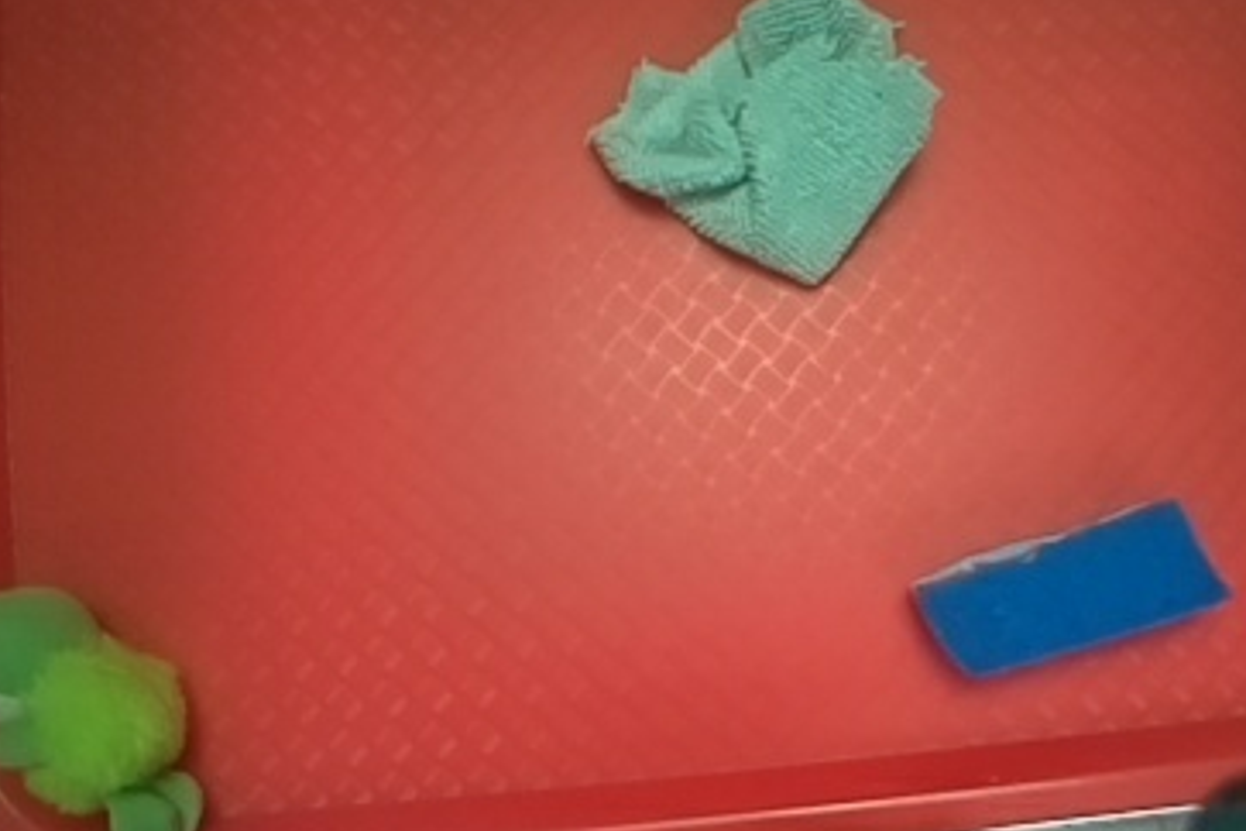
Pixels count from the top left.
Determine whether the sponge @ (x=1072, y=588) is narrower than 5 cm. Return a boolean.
True
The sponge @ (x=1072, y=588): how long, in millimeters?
Approximately 68 mm.
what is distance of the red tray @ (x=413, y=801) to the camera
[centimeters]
Approximately 27.6 cm.
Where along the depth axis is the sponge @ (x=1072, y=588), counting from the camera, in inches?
Approximately 10.3 in.
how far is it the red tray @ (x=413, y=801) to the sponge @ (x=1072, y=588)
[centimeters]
Approximately 16.7 cm.
